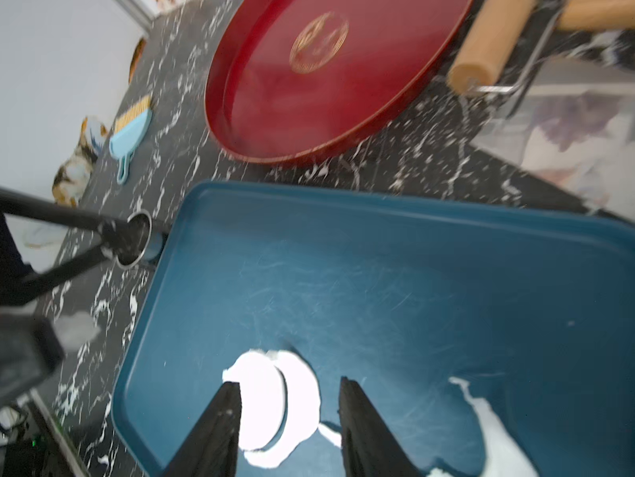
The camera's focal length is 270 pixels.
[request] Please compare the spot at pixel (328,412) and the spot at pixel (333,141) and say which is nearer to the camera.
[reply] spot at pixel (328,412)
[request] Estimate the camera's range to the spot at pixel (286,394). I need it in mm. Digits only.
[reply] 197
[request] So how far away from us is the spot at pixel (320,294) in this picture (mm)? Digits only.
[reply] 210
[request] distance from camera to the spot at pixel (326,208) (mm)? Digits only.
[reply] 233
